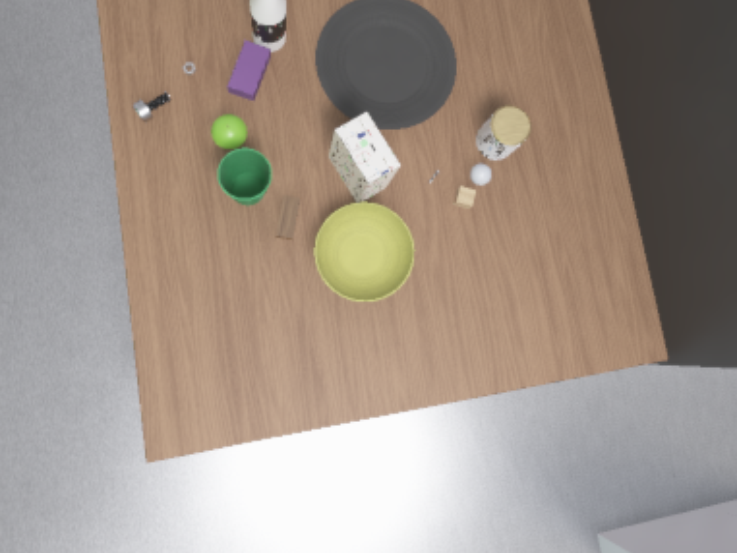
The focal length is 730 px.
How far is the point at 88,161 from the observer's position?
1881mm

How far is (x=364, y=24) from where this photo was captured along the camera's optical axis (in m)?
1.347

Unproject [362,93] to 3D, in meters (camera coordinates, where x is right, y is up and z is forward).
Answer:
(-0.011, 0.339, 1.337)

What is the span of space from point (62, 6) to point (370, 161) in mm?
1220

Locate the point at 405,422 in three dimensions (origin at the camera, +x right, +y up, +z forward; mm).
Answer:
(95, -369, 1912)

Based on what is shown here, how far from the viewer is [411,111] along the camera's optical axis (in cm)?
133.7

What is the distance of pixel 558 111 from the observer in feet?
4.538

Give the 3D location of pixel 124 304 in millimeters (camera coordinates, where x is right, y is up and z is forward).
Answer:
(-598, -65, 1860)

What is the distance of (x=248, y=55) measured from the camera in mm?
1288

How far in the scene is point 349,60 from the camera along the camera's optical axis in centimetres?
134.0

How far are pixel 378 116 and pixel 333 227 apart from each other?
0.224 metres

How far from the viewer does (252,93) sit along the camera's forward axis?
4.208 ft

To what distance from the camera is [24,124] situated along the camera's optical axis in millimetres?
1871

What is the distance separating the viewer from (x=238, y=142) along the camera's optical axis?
49.84 inches
